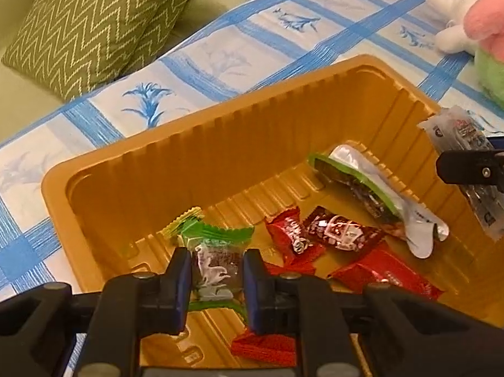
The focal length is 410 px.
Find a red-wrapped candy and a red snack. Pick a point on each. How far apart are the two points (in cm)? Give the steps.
Red-wrapped candy: pixel (285, 230), depth ≈ 25.3 cm
Red snack: pixel (325, 227), depth ≈ 26.2 cm
Difference in the image plane ≈ 2.8 cm
Depth difference = 26.2 - 25.3 = 0.9 cm
Straight-line distance = √(difference in the image plane² + depth difference²) = √(2.8² + 0.9²) = 2.9 cm
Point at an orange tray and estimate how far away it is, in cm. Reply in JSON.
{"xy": [234, 158], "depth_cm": 28.2}
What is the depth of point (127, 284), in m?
0.096
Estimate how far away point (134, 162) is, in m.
0.240
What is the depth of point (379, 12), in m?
0.521
